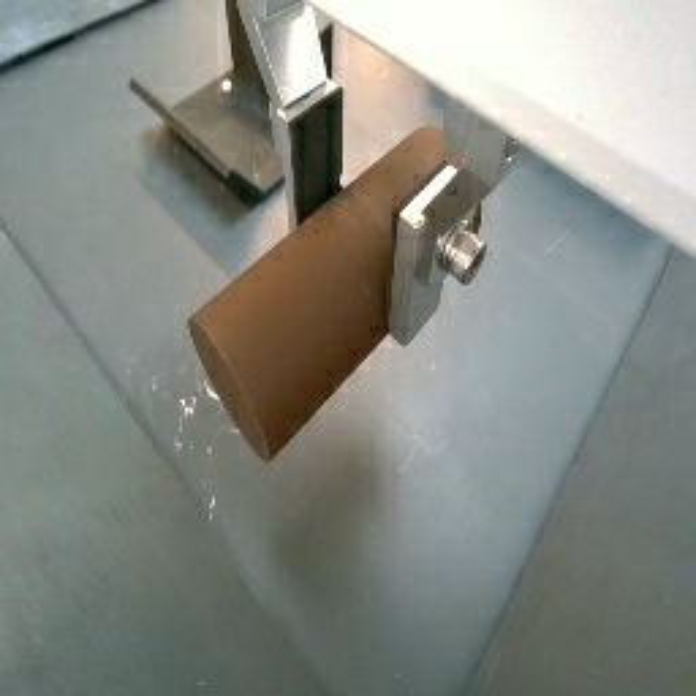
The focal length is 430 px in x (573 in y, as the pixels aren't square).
**Which one is closer up, the surface at x=36, y=520 or the surface at x=433, y=564?
(A) the surface at x=433, y=564
(B) the surface at x=36, y=520**
(B) the surface at x=36, y=520

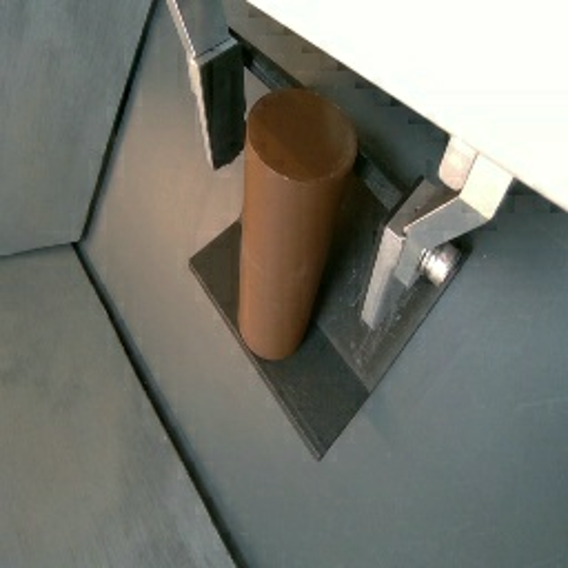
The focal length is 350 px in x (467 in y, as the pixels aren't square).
**Which one is closer up, the surface at x=336, y=189 or the surface at x=458, y=387?
(A) the surface at x=336, y=189
(B) the surface at x=458, y=387**
(A) the surface at x=336, y=189

